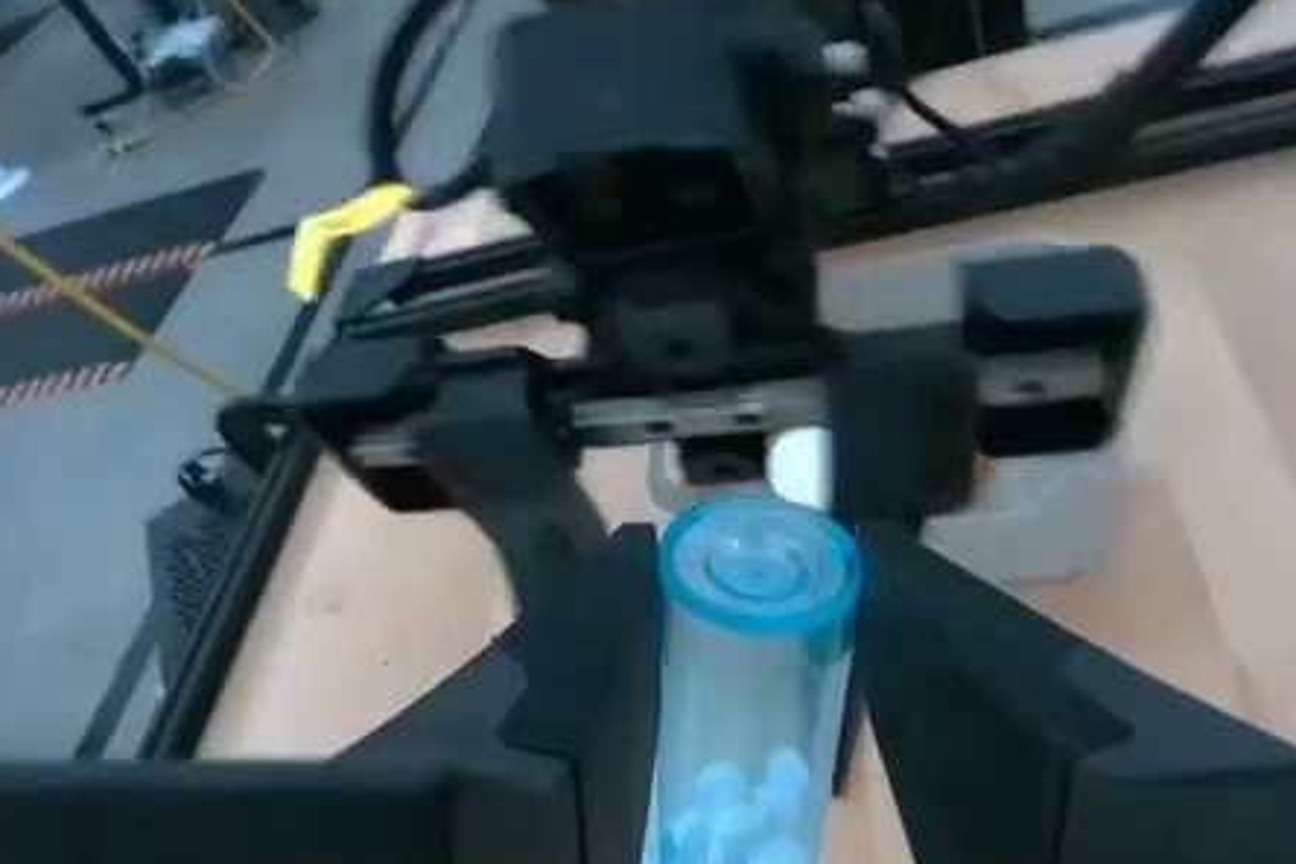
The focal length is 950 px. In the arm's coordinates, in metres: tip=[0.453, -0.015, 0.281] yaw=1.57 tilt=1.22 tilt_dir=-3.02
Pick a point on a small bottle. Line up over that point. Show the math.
Small bottle: pixel (763, 573)
Spot straight below the gripper: (762, 570)
Gap right in the picture ≈ 0.002 m
Gap up in the picture ≈ -0.007 m
Picture right, in the arm's axes = (cos(yaw), sin(yaw)) = (cos(1.57), sin(1.57)) = (0.001, 1.000)
Picture up, in the arm's axes = (-sin(yaw), cos(yaw)) = (-1.000, 0.001)
Move = gap right * picture right + gap up * picture up = 0.002 * (0.001, 1.000) + (-0.007) * (-1.000, 0.001) = (0.007, 0.002) m
New position = tip + move = (0.453, -0.015) + (0.007, 0.002) = (0.460, -0.013) m
Distance to move = sqrt(0.007^2 + 0.002^2) = 0.007 m
Lined up before moving (within 0.02 m)? 0.007 < 0.02, so yes
